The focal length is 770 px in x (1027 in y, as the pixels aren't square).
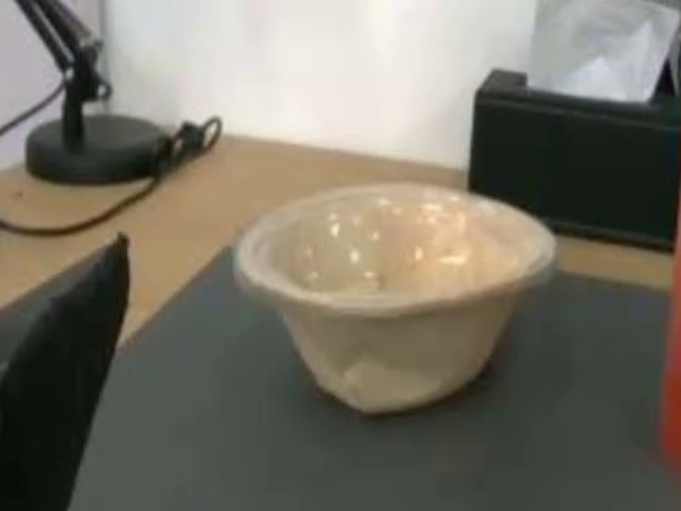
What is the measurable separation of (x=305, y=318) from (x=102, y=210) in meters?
0.366

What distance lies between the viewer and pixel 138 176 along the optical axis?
0.778 meters

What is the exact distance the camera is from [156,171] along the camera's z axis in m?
0.784

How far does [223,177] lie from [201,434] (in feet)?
1.380

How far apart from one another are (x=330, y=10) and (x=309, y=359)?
0.531 meters

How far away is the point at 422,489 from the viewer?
0.381 metres

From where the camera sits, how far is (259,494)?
1.226 ft

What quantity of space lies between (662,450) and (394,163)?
0.512 meters

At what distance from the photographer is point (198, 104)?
965 millimetres

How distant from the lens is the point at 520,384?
1.544 feet

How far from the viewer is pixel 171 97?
3.195ft

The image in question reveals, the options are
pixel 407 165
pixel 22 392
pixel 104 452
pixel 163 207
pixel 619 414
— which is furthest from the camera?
pixel 407 165

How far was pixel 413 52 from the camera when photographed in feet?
2.864

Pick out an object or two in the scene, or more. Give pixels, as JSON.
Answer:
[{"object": "pulp bowl", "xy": [394, 289]}]

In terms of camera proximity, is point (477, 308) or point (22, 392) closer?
point (22, 392)

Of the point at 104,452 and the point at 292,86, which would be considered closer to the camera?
the point at 104,452

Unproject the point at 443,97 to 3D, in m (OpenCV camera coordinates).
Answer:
(0.118, -0.137, 0.874)

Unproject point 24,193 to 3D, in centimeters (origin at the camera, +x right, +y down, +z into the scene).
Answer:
(-30.4, -4.5, 73.4)
